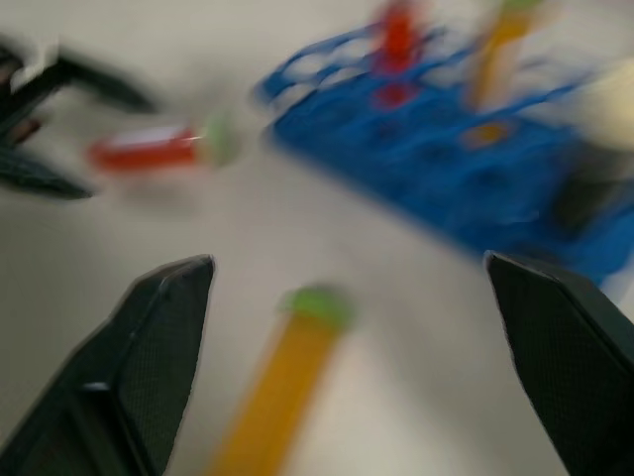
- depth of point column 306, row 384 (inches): 7
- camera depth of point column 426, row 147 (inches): 9
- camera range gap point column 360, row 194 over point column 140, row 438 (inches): 8
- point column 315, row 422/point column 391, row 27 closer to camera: point column 315, row 422
